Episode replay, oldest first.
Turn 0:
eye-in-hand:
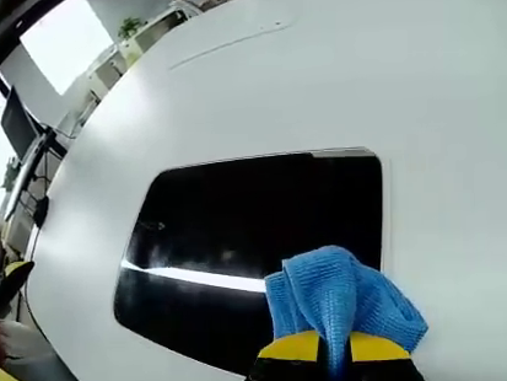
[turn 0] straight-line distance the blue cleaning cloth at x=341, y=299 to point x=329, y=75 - 23.7 centimeters
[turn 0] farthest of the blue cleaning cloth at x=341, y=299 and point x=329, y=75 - Point x=329, y=75
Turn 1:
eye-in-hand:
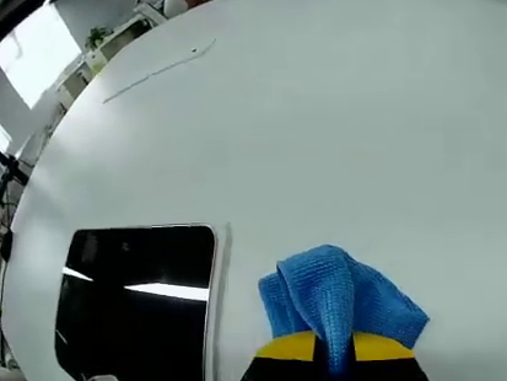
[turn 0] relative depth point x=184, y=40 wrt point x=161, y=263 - 48.0 centimeters
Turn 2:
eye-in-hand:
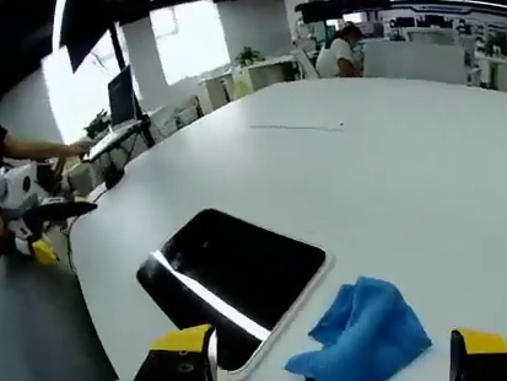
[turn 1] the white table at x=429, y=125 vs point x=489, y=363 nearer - Point x=489, y=363
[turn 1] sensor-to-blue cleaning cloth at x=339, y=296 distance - 9.2 centimeters
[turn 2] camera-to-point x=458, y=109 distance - 51.2 centimeters
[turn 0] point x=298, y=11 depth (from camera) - 44.3 centimeters
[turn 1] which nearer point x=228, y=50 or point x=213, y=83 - Point x=213, y=83
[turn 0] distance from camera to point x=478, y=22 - 22.7 centimeters
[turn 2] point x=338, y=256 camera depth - 25.0 centimeters
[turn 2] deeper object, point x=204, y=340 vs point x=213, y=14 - Point x=213, y=14
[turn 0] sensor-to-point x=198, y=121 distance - 30.7 centimeters
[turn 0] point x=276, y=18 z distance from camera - 45.3 centimeters
